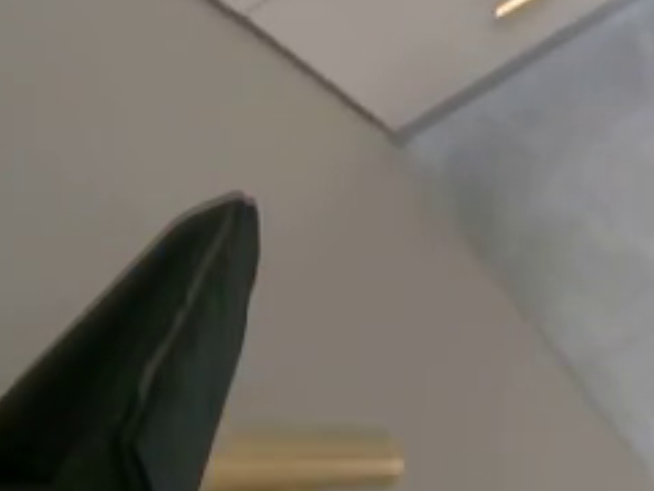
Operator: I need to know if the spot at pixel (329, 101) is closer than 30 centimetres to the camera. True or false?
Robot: false
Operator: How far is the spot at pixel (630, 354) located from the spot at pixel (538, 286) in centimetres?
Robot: 10.1 centimetres
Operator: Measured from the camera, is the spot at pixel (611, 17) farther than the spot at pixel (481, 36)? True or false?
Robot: true
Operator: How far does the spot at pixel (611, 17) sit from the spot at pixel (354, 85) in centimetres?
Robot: 28.1 centimetres
